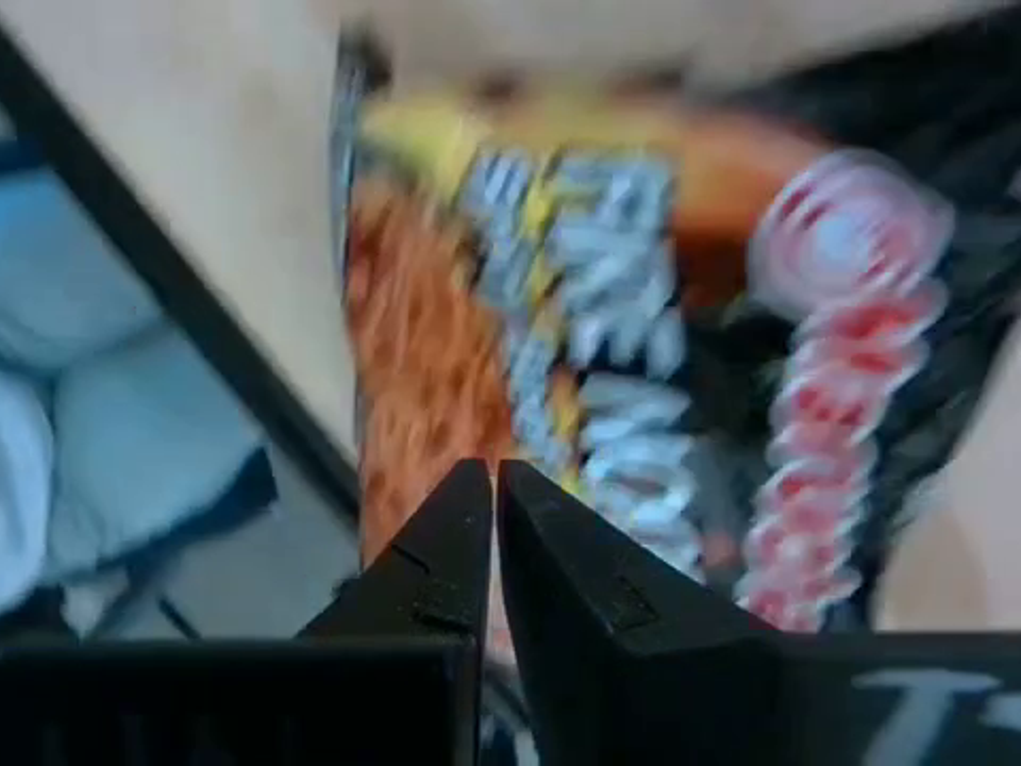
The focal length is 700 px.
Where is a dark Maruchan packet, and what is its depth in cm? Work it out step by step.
Location: (685, 286)
Opposite edges: (352, 344), (1015, 311)
Size in the image = sqrt((1015 - 352)^2 + (344 - 311)^2) = 664 px
Physical size ≈ 10.8 cm
Depth = focal length * physical size / size in the image = 700 * 10.8 / 664 = 11.4 cm
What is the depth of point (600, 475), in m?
0.12
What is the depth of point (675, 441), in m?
0.12
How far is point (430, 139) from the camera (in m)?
0.12
